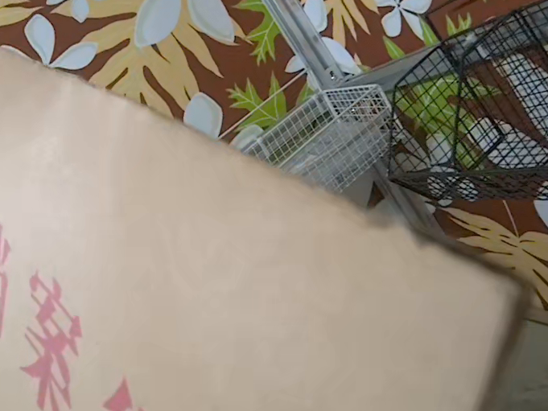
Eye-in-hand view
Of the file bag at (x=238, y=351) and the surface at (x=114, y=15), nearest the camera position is the file bag at (x=238, y=351).
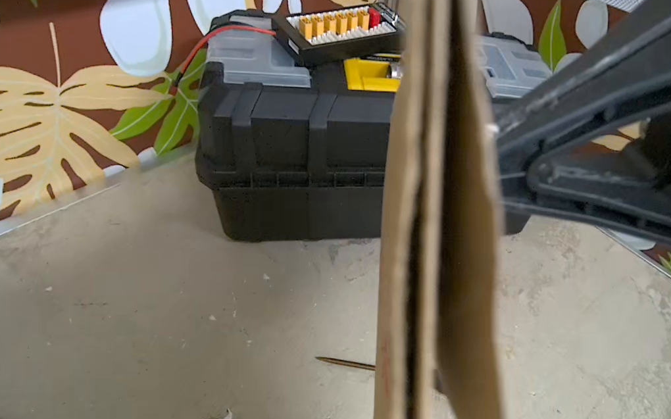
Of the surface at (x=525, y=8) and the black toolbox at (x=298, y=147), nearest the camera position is the black toolbox at (x=298, y=147).
